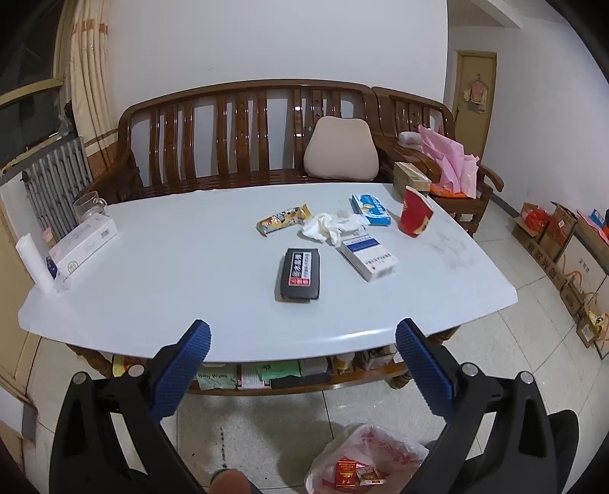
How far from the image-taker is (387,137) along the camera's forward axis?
1.201 metres

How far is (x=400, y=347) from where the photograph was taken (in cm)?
10.3

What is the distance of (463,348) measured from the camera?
0.756 meters

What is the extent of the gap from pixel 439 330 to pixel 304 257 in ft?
0.741

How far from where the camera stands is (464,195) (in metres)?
1.087

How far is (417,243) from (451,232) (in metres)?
0.125

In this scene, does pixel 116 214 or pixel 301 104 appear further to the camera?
pixel 301 104

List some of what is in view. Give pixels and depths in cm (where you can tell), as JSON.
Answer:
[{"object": "table", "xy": [171, 266], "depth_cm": 36.2}, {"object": "bag", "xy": [396, 450]}]

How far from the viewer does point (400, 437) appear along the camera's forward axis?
14.31 inches

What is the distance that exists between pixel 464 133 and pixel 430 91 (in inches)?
68.04

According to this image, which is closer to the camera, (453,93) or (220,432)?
(220,432)

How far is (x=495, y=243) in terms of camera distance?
1377mm

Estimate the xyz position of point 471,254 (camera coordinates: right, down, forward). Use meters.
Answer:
(0.352, -0.003, 0.397)

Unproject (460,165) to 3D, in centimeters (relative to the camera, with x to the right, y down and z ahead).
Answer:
(88.7, -50.5, 102.0)

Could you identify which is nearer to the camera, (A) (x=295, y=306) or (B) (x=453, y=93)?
(A) (x=295, y=306)

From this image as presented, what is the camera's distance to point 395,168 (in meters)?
0.586

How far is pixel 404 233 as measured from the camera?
0.446 m

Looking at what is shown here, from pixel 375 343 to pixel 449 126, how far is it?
1770mm
